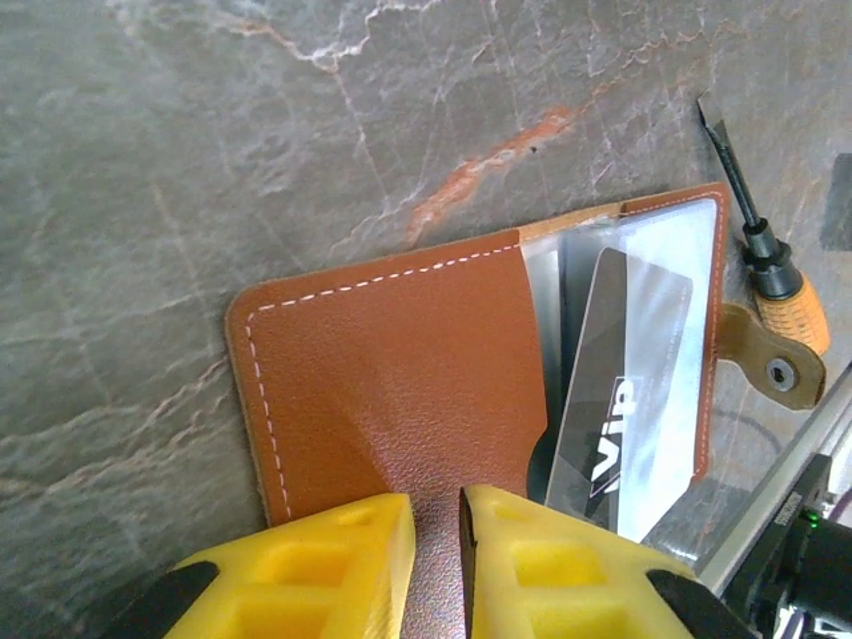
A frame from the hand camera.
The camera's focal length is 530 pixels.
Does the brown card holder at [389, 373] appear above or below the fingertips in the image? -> In the image, the brown card holder at [389, 373] is above the fingertips.
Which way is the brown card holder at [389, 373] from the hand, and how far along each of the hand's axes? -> About 0.6 centimetres to the left, 2.6 centimetres up and 0.5 centimetres forward.
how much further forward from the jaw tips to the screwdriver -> 13.2 centimetres from the fingertips.
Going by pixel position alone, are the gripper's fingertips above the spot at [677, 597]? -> Yes.
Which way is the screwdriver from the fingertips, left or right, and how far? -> 15.2 centimetres to the right or so.
